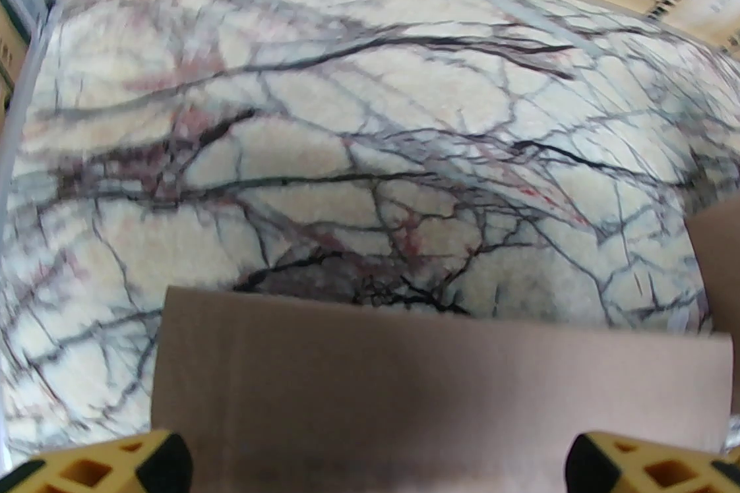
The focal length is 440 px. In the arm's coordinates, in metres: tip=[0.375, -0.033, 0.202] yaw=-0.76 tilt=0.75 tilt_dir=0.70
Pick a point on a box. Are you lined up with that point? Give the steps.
Box: at (308, 410)
Going straight down, the gripper lands at: (346, 432)
Offset right in the image ≈ -0.010 m
Offset up in the image ≈ 0.007 m
Image right, in the arm's axes = (cos(yaw), sin(yaw)) = (cos(-0.76), sin(-0.76)) = (0.725, -0.689)
Image up, in the arm's axes = (-sin(yaw), cos(yaw)) = (0.689, 0.725)
Move = offset right · image right + offset up · image up = -0.010 · (0.725, -0.689) + 0.007 · (0.689, 0.725) = (-0.002, 0.012) m
Goal = tip + move = (0.375, -0.033) + (-0.002, 0.012) = (0.373, -0.021) m
Length of the move = √((-0.002)² + 0.012²) = 0.012 m
Lined up (within 0.02 m)? 0.012 < 0.02, so yes
